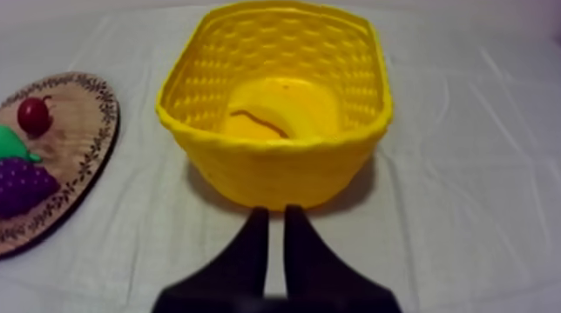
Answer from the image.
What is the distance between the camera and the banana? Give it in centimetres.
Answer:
37.6 cm.
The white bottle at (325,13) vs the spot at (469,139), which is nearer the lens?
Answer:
Can't see any white bottle.
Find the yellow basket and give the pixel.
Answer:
(274,169)
